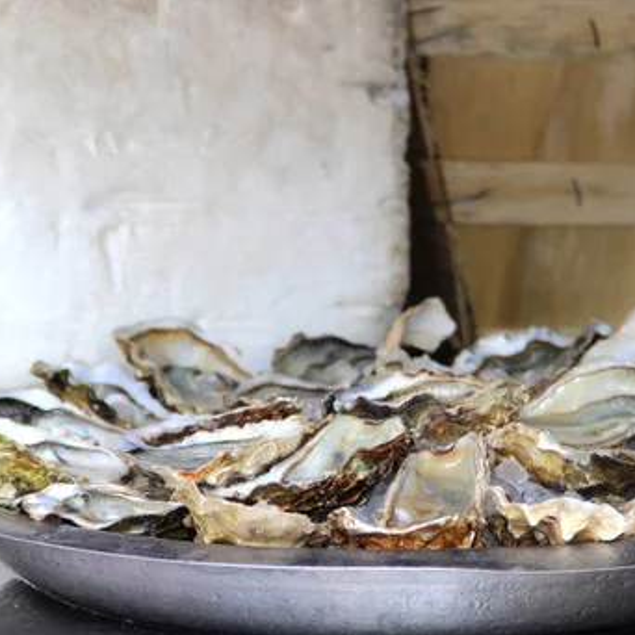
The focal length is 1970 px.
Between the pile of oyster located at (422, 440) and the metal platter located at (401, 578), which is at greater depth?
I'd go with the pile of oyster.
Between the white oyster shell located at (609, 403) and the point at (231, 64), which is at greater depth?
I'd go with the point at (231, 64).
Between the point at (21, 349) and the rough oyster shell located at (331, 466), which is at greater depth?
I'd go with the point at (21, 349).
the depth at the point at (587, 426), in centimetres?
93.4 centimetres.
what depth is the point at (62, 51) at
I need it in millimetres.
1108 millimetres from the camera.
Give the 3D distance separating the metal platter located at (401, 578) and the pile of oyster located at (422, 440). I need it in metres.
Best guess: 0.130 metres.
